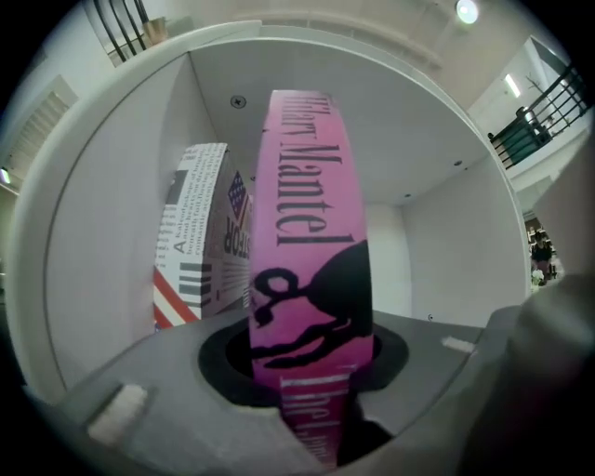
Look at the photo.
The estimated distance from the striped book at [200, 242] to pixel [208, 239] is 7 mm.
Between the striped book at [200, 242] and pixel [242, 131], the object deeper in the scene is pixel [242, 131].
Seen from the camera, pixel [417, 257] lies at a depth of 259 mm.
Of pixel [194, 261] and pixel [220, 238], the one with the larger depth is pixel [220, 238].
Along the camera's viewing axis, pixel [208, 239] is 79 mm out.
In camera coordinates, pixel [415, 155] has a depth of 150 mm.
